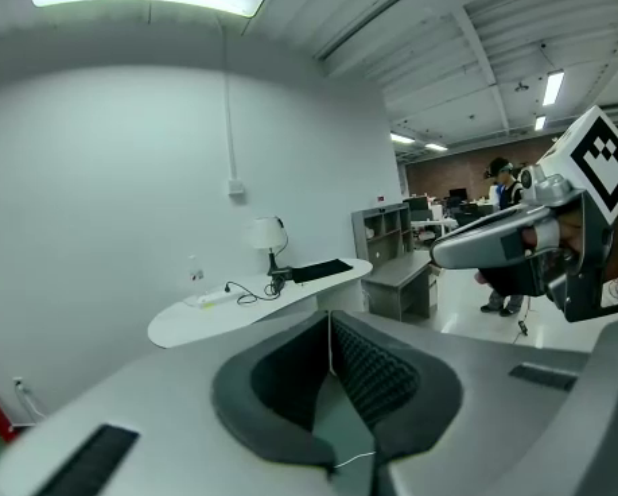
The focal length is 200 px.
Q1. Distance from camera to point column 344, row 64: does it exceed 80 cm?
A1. yes

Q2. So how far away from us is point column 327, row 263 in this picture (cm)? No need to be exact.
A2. Roughly 131 cm from the viewpoint.

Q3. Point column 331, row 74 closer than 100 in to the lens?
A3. yes

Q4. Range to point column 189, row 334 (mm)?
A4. About 700 mm.

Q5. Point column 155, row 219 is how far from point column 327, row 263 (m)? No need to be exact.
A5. Close to 1.04 m.

